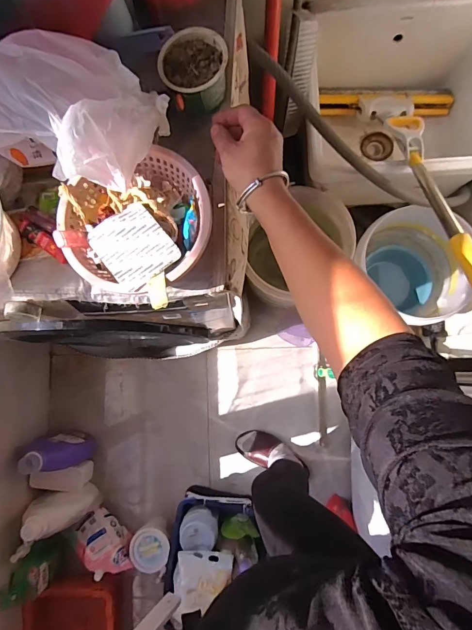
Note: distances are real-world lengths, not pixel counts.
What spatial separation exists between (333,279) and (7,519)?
3.945 ft

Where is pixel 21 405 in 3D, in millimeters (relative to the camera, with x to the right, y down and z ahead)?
(-697, 294, 1166)

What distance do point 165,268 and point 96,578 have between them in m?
1.039

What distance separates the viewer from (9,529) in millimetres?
1046

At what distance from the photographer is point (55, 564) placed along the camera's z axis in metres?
1.154

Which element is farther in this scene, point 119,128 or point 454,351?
point 454,351

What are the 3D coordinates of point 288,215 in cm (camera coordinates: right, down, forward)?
(5.4, -10.2, 37.6)

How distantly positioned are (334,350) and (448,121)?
106.5 cm

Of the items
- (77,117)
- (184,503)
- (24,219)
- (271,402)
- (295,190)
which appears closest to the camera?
(77,117)

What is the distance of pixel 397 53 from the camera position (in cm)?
97.7

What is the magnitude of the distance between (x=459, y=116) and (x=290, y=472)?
1.062 m

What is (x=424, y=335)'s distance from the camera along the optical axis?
4.072 feet

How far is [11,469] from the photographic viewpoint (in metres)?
1.093

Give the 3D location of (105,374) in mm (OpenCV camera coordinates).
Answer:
(-533, 242, 1469)

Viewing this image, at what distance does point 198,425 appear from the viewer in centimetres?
128.0

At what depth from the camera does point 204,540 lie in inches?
41.19

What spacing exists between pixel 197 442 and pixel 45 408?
54.8cm

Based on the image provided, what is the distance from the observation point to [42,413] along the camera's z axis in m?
1.256

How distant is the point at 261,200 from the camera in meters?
0.383

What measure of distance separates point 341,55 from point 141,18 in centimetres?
70.1

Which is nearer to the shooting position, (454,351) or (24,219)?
(24,219)

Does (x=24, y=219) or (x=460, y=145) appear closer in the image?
(x=24, y=219)

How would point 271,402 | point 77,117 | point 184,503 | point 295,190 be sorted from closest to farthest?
point 77,117
point 295,190
point 184,503
point 271,402
